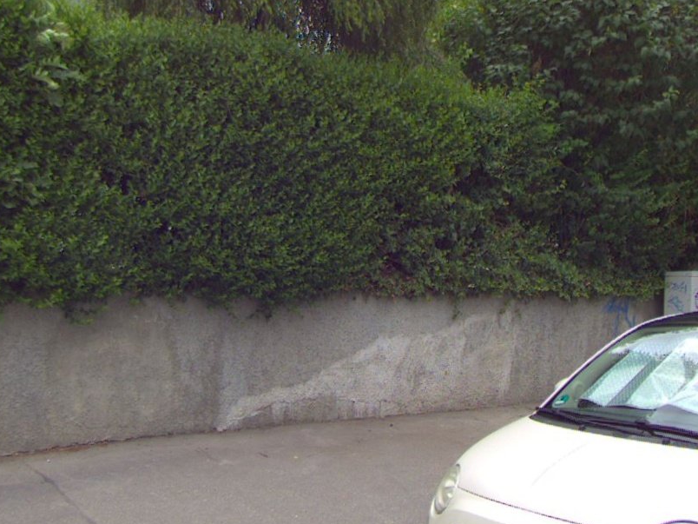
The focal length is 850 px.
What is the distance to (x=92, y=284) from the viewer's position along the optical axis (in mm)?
6521

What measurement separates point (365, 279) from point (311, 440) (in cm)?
169

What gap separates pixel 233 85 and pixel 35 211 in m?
1.89

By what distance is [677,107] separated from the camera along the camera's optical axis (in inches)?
365

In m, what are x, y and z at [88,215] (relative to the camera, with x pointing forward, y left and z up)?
(6.48, 2.03, 0.35)

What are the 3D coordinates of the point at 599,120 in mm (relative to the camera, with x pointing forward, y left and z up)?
(9954, -2761, 1515)

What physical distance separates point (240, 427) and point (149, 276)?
60.5 inches

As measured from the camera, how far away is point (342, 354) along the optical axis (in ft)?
26.3

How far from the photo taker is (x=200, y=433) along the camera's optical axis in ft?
23.2

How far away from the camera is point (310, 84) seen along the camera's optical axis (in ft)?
24.8

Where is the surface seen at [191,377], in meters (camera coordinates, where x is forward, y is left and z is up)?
(7.16, 1.35, -0.94)

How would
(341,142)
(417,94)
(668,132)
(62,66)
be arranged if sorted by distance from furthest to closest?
(668,132) > (417,94) > (341,142) > (62,66)

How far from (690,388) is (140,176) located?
442 centimetres

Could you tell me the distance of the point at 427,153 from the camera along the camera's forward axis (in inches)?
318

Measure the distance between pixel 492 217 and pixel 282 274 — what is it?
2.81m

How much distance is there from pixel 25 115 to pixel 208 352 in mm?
2408

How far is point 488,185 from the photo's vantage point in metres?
8.93

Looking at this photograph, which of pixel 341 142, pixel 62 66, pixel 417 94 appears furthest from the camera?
pixel 417 94

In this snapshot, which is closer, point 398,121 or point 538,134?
point 398,121

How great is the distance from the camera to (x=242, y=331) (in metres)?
7.42

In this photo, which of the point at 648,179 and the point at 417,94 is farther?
the point at 648,179

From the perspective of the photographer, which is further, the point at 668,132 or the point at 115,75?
the point at 668,132

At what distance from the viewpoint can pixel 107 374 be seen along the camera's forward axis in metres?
6.71
